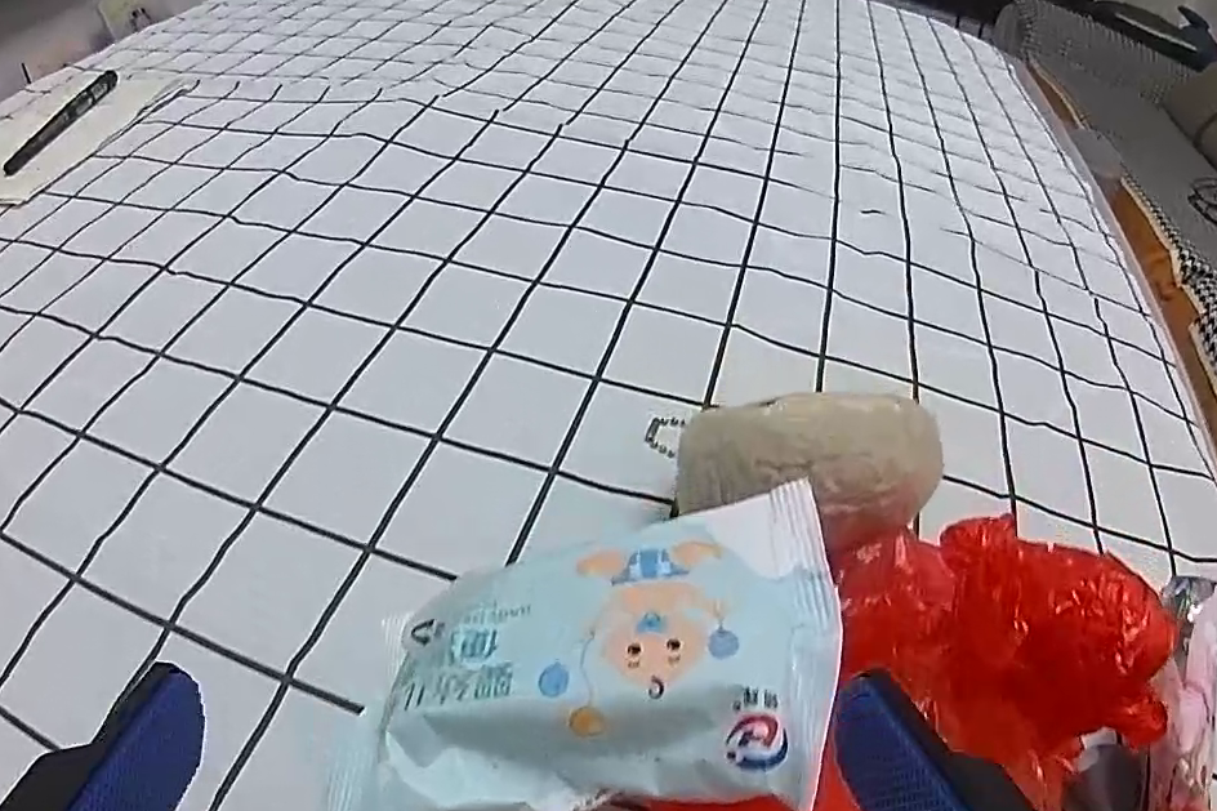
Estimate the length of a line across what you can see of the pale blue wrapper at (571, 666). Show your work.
True span ≈ 5.4 cm
Edge pixels: (558, 543), (588, 810)
Span in pixels = √((588 − 558)² + (810 − 543)²) = 269 px
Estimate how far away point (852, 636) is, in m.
0.15
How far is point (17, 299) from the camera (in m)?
0.30
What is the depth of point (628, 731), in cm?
13.2
